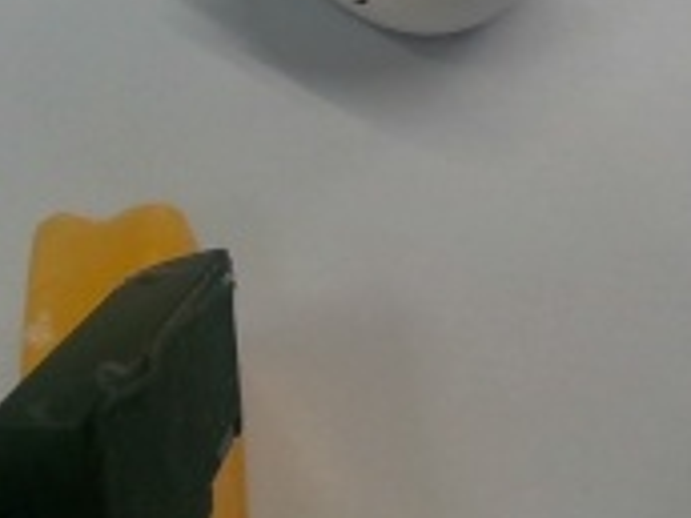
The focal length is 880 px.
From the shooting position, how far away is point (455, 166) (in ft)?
0.858

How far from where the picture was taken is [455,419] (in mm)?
218

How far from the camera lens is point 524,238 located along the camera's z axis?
0.803 ft

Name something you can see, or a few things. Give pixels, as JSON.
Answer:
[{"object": "orange bar", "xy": [102, 267]}]

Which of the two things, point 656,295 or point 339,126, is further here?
point 339,126

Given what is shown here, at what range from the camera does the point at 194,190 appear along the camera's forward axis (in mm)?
266

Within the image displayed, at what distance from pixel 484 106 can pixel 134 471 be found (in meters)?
0.218

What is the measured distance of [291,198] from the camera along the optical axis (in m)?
0.261

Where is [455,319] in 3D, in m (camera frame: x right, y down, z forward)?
(0.030, 0.016, 0.233)

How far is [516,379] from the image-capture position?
221 mm

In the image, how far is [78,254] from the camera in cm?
17.4

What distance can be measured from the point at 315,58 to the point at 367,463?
0.462ft

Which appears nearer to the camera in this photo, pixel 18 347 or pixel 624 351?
pixel 624 351

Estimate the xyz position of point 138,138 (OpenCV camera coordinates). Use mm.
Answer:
(-63, -37, 280)

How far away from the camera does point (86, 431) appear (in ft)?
0.228

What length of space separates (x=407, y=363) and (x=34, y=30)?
182 mm

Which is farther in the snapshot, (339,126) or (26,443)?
(339,126)

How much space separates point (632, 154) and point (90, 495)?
22.2 centimetres
